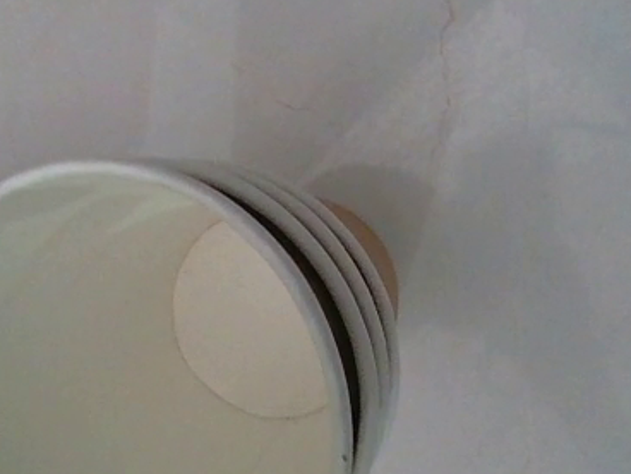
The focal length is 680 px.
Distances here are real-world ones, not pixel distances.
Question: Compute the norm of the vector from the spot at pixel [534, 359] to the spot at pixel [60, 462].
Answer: about 0.150 m

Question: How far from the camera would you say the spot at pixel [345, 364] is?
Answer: about 0.111 m

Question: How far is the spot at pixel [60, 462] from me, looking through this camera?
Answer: about 0.148 m

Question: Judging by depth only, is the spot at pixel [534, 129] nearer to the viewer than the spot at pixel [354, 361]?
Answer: no

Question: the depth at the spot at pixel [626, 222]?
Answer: about 0.212 m

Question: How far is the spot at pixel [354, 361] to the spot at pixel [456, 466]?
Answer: about 0.139 m

